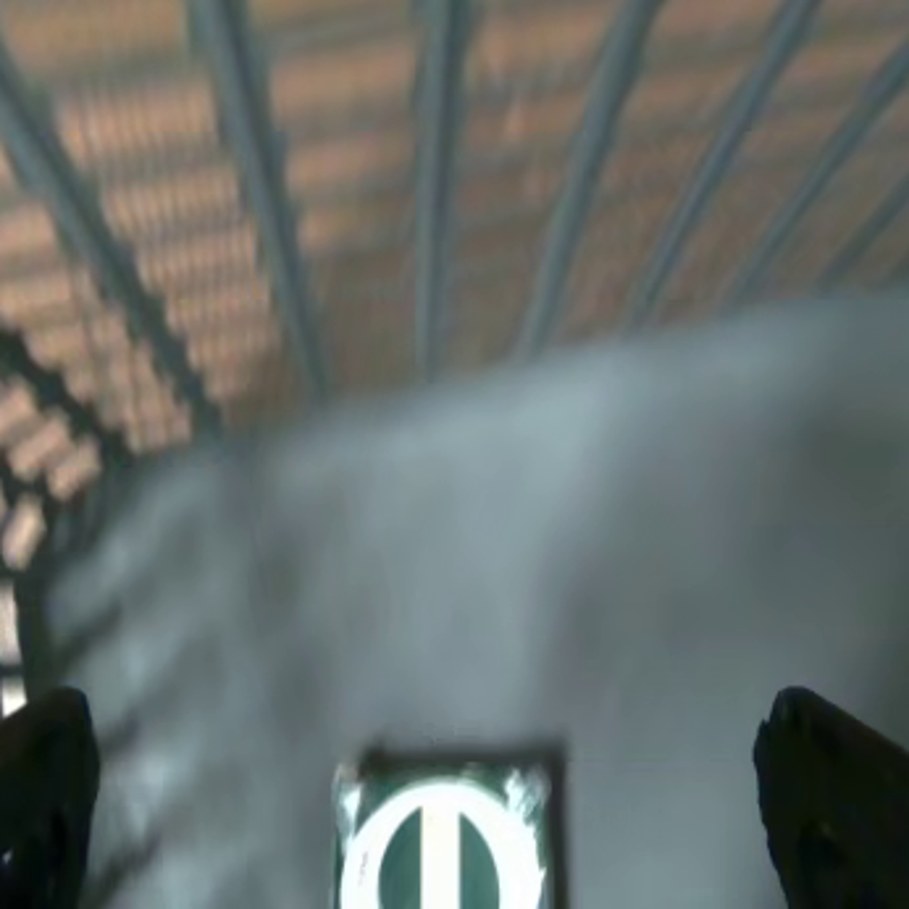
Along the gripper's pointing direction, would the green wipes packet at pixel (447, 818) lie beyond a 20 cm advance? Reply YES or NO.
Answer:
NO
